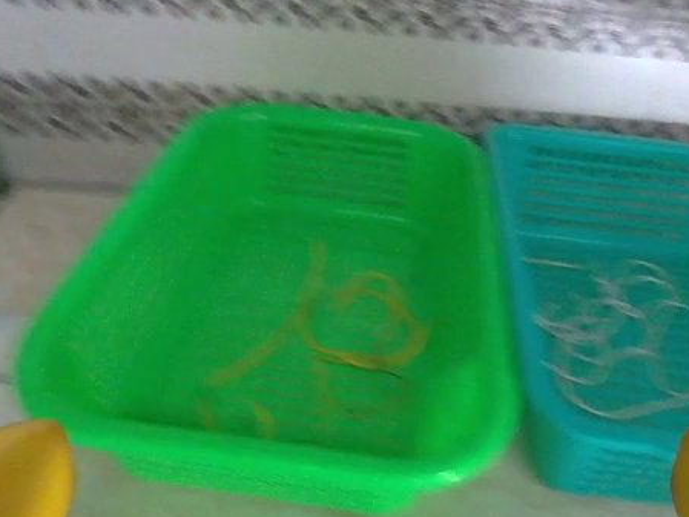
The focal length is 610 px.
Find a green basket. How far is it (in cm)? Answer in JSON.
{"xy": [191, 279], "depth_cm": 48.8}
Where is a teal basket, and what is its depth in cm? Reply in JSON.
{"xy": [686, 298], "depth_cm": 53.5}
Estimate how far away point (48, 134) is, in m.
0.62
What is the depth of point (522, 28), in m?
0.56
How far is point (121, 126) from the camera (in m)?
0.61
